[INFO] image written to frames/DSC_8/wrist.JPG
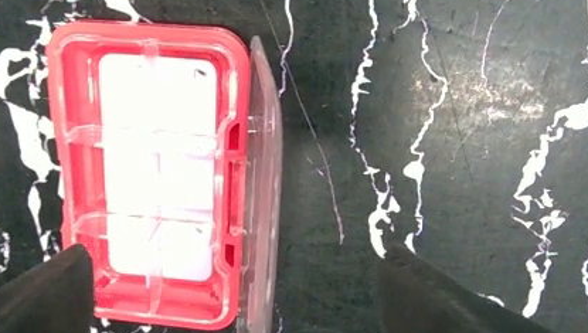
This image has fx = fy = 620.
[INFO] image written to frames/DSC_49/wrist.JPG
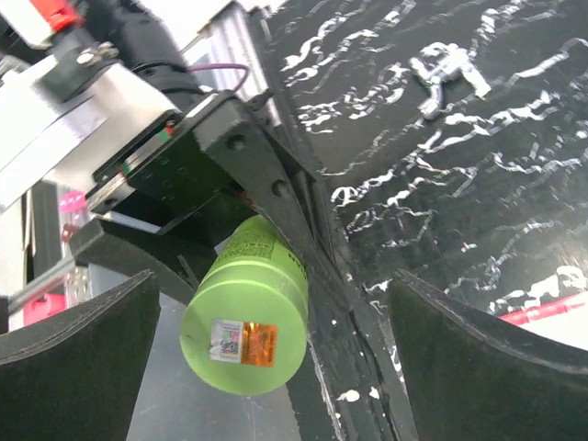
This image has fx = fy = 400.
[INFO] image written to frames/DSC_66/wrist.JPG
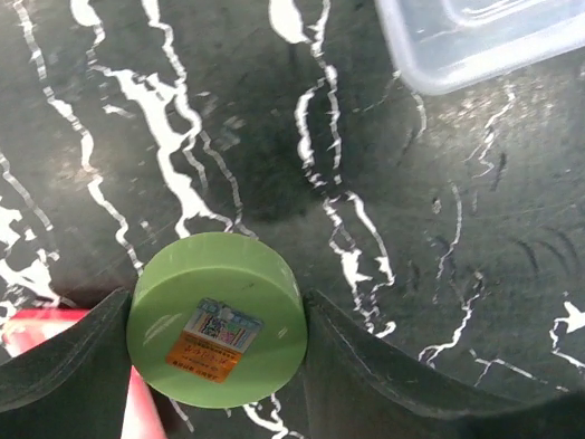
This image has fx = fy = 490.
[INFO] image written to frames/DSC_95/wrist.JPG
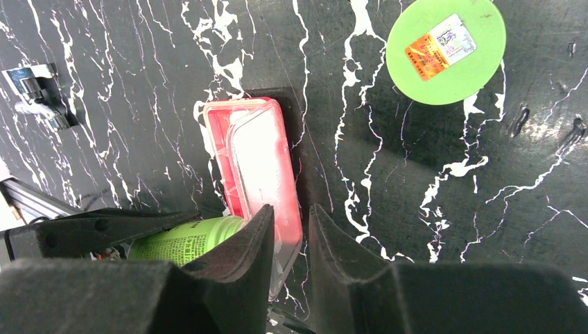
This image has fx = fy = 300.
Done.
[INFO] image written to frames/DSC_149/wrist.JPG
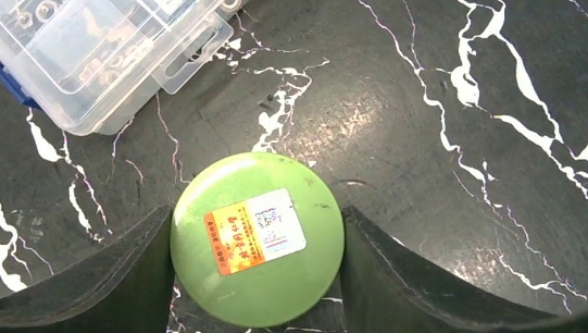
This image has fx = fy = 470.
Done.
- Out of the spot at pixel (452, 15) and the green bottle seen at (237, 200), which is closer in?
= green bottle seen at (237, 200)
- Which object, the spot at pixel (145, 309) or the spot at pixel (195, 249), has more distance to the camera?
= spot at pixel (195, 249)
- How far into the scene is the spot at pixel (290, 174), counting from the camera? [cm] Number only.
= 13.6
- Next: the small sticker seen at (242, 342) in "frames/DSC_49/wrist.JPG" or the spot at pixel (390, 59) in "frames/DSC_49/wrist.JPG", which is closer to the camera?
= small sticker seen at (242, 342) in "frames/DSC_49/wrist.JPG"
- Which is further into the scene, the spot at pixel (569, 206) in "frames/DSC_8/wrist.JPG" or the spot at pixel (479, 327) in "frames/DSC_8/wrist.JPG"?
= spot at pixel (569, 206) in "frames/DSC_8/wrist.JPG"
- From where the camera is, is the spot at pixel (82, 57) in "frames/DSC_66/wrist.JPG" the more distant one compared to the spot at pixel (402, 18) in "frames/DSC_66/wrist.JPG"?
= Yep.
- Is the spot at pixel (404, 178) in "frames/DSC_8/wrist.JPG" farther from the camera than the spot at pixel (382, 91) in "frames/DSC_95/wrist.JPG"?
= Yep.
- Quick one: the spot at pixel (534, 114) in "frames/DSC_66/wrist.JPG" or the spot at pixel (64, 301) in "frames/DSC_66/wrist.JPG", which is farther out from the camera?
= spot at pixel (64, 301) in "frames/DSC_66/wrist.JPG"
